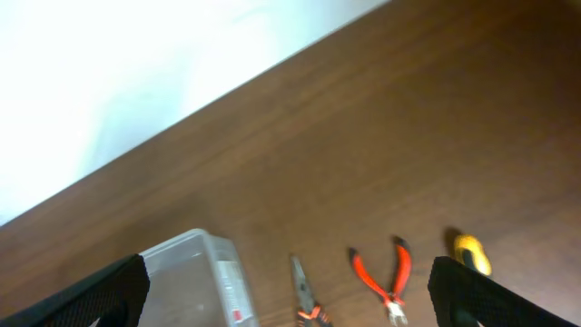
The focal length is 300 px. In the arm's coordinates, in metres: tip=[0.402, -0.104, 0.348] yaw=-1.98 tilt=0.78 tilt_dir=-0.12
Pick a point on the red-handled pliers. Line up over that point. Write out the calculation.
Red-handled pliers: at (392, 301)
Going straight down, the gripper lands at: (357, 260)
Error right in the image: about 0.043 m
Error up in the image: about -0.051 m
Image right, in the arm's axes = (cos(yaw), sin(yaw)) = (cos(-1.98), sin(-1.98)) = (-0.398, -0.917)
Image up, in the arm's axes = (-sin(yaw), cos(yaw)) = (0.917, -0.398)
Move = error right * image right + error up * image up = 0.043 * (-0.398, -0.917) + (-0.051) * (0.917, -0.398) = (-0.064, -0.019) m
Target = tip + move = (0.402, -0.104) + (-0.064, -0.019) = (0.338, -0.123) m
Length of the move = sqrt((-0.064)^2 + (-0.019)^2) = 0.067 m
Lined up already (within 0.02 m)? 0.067 >= 0.02, so no
